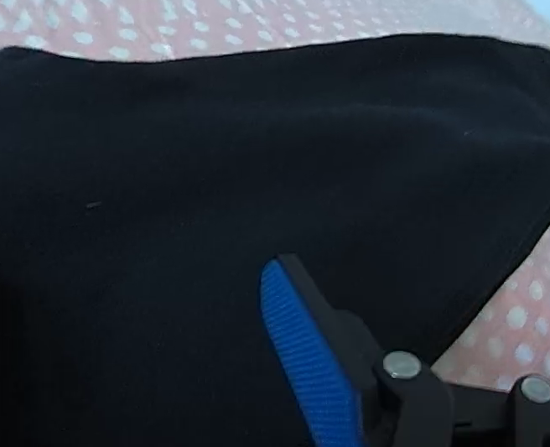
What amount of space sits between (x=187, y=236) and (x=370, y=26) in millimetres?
280

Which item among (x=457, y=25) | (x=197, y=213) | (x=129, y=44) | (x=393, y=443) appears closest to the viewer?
(x=393, y=443)

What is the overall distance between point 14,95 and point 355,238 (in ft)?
0.402

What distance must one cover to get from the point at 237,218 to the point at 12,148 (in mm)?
71

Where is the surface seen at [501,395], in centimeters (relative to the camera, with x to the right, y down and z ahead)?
(4.5, 3.3, 8.8)

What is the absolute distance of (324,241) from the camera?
16.2 cm

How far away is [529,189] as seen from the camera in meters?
0.284

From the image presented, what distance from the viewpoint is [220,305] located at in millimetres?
145

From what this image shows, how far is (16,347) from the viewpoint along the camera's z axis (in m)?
0.111

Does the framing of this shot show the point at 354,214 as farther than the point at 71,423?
Yes

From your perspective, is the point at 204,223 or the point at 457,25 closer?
the point at 204,223

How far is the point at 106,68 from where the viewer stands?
0.572 feet

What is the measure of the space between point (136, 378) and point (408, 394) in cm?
7.1

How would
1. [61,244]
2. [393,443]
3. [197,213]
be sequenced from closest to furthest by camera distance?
[393,443] → [61,244] → [197,213]

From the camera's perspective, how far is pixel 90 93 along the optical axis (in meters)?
0.165

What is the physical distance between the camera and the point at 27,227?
12.9 cm

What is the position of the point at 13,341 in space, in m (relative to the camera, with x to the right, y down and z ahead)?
(-0.061, 0.031, 0.112)

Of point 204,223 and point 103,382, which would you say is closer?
point 103,382

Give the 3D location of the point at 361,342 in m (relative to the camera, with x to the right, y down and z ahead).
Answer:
(0.017, 0.022, 0.093)

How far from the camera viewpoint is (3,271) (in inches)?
4.69

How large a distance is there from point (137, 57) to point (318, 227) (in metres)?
0.129

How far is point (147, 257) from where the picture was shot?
0.144 metres
